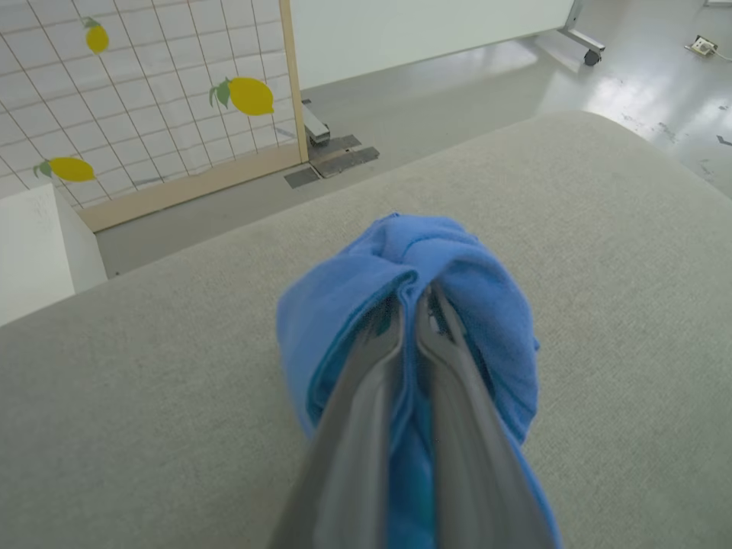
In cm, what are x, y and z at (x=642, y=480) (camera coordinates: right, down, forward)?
(19.1, 14.4, 24.2)

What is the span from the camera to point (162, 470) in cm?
23.6

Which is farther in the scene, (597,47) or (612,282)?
(597,47)

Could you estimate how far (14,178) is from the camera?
0.632m

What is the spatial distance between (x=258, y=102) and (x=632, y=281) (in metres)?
0.727

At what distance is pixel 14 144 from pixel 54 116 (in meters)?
0.078

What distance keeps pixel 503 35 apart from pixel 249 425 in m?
1.452

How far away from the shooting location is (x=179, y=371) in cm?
27.3

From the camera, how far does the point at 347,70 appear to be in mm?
1014

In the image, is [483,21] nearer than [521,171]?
No

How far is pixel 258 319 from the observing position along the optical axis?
29.8 centimetres

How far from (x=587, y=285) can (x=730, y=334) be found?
0.143 m

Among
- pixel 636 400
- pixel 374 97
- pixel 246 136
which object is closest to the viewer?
pixel 636 400

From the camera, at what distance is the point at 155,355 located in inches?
11.03

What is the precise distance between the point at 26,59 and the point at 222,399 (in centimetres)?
60.3

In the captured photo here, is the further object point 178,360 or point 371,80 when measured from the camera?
point 371,80

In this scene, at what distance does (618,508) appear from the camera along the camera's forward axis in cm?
23.3

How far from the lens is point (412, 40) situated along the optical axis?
1.049 metres

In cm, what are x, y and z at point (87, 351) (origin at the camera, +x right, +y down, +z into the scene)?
(-20.2, 5.5, 28.3)

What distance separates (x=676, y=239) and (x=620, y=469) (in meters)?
0.271

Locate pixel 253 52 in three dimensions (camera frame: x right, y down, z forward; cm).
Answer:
(-20.6, -40.9, 67.6)

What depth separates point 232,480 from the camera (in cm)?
23.3

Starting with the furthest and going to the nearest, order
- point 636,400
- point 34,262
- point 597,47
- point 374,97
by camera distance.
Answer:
point 597,47 > point 374,97 > point 34,262 > point 636,400
